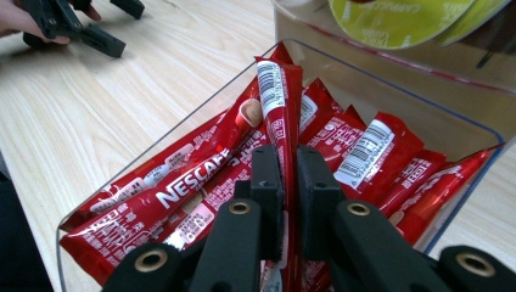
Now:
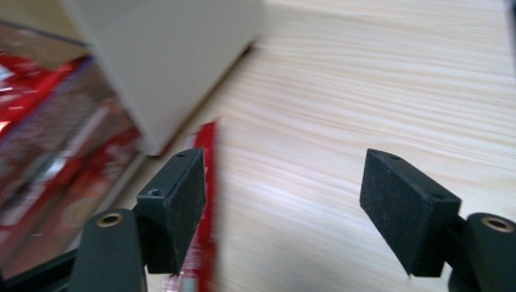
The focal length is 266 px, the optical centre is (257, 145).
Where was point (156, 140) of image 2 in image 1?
hidden
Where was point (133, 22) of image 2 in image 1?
out of view
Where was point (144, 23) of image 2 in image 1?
out of view
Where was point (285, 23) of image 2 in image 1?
out of view
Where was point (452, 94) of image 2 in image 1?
out of view
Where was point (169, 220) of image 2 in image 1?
on the gripper
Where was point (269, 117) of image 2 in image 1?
out of view
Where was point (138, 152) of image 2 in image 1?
hidden
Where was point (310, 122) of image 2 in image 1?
out of view
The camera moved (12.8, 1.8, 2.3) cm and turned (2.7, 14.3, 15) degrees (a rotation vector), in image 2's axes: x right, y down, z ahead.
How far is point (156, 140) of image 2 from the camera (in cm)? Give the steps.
In image 1: hidden, so can't triangulate
Depth: about 14.4 cm
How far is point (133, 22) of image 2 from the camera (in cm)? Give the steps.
In image 1: out of view, so can't triangulate
Depth: about 10.9 cm
